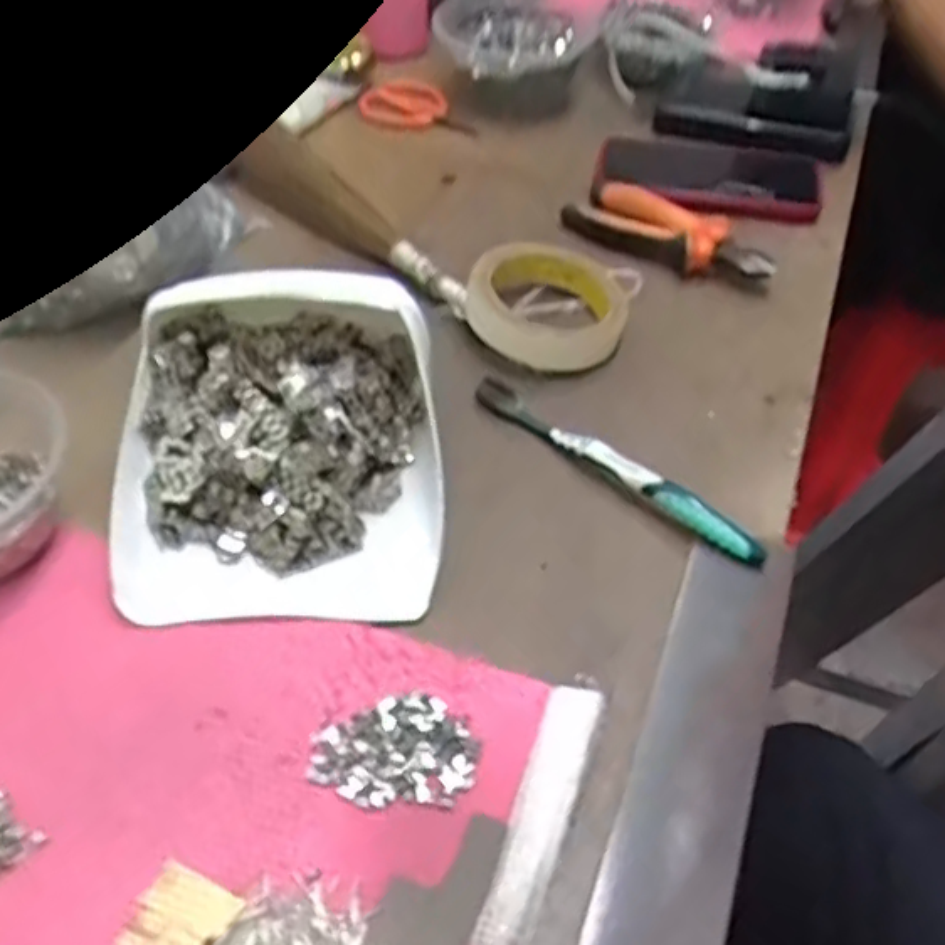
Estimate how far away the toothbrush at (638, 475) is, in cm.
50.4
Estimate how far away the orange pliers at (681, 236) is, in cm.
64.6
